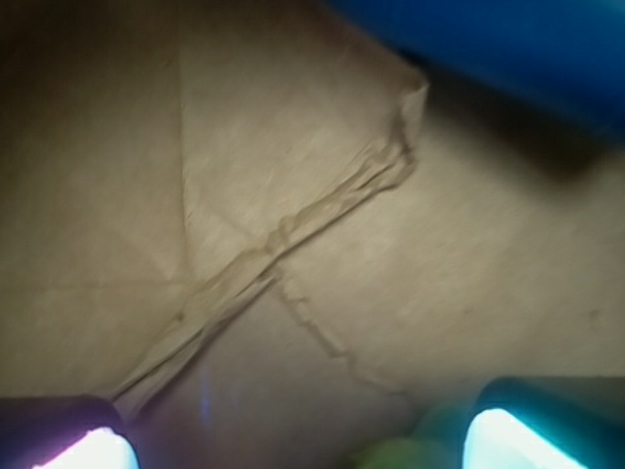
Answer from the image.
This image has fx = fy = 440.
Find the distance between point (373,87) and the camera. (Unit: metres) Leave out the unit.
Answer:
0.107
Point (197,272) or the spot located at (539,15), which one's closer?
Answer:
spot located at (539,15)
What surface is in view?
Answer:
The camera is looking at a wrinkled, creased brown surface.
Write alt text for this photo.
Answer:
A blurry close-up of creased brown material between two glowing gripper tips, with a blue object in the top right corner.
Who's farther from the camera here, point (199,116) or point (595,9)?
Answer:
point (199,116)
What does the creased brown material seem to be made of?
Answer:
Brown paper
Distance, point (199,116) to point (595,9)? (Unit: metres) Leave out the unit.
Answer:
0.081
